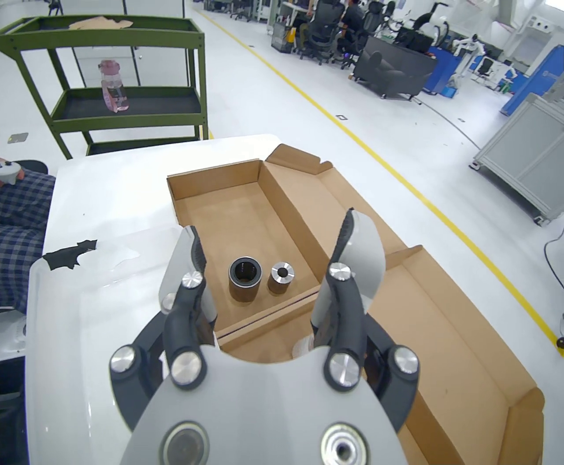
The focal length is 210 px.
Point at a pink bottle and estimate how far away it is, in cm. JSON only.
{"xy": [113, 90], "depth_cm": 92.5}
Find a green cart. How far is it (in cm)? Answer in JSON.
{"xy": [126, 121], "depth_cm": 87.6}
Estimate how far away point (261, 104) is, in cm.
209.3
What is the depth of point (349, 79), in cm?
307.0
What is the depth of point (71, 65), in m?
2.038
